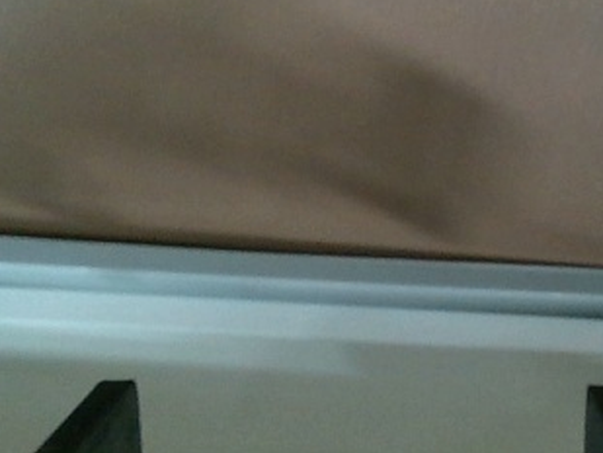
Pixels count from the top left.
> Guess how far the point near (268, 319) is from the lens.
20.7 cm.
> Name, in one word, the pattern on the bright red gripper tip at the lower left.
Black
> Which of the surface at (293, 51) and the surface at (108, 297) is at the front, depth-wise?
The surface at (293, 51).
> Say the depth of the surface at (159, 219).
22.2 cm.
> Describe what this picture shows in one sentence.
A blurry close-up shows a brown surface with soft shadows above a pale, bluish-grey horizontal edge and a plain greyish-beige area, with dark gripper tips at the bottom corners.
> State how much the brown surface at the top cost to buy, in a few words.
Can't tell from the photo.
